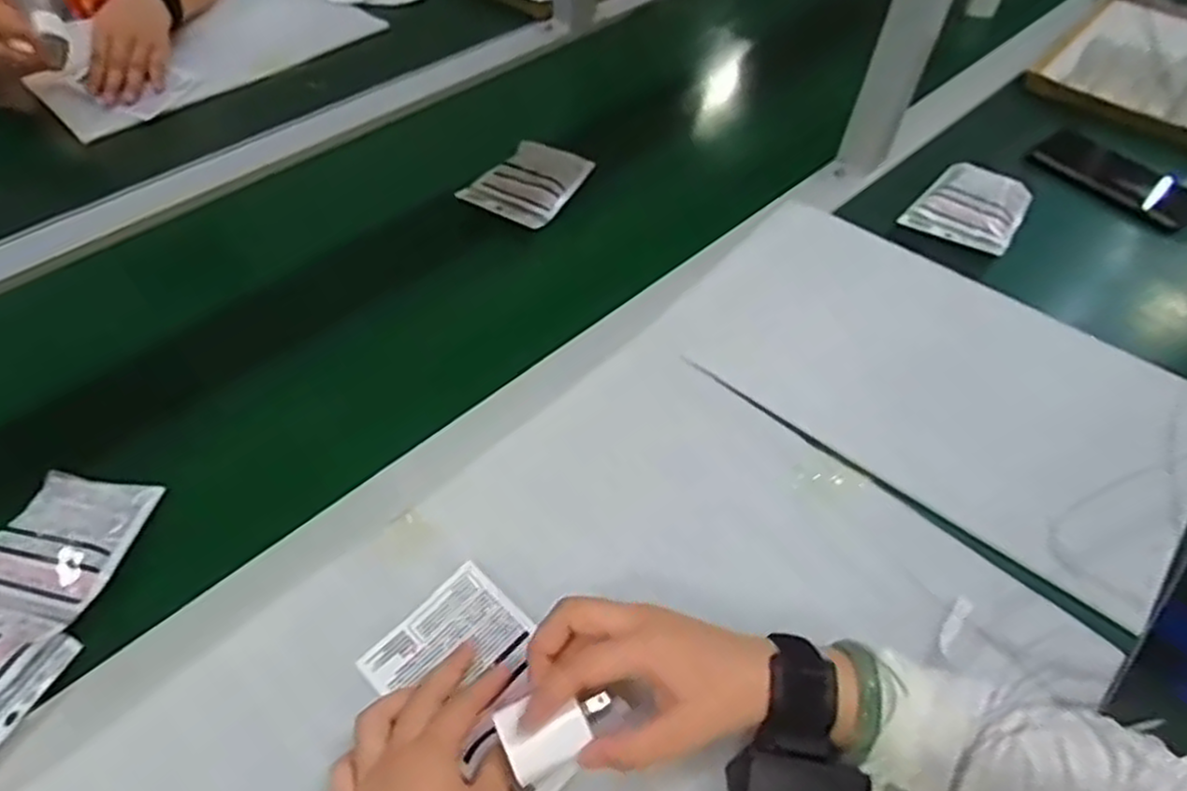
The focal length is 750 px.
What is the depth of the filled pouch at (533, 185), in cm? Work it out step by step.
Endpoints: (456, 197), (594, 164)
Physical size ≈ 14.8 cm
Apparent size = √((594 − 456)² + (197 − 164)²) = 142 px
Depth = focal length × physical size / apparent size = 750 × 14.8 / 142 = 78.2 cm
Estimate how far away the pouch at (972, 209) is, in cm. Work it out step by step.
Endpoints: (897, 221), (1032, 197)
Physical size ≈ 13.8 cm
Apparent size = √((1032 − 897)² + (221 − 197)²) = 137 px
Depth = focal length × physical size / apparent size = 750 × 13.8 / 137 = 75.5 cm
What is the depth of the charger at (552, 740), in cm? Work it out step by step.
Endpoints: (505, 753), (612, 699)
Physical size ≈ 6.5 cm
Apparent size = √((612 − 505)² + (753 − 699)²) = 120 px
Depth = focal length × physical size / apparent size = 750 × 6.5 / 120 = 40.6 cm
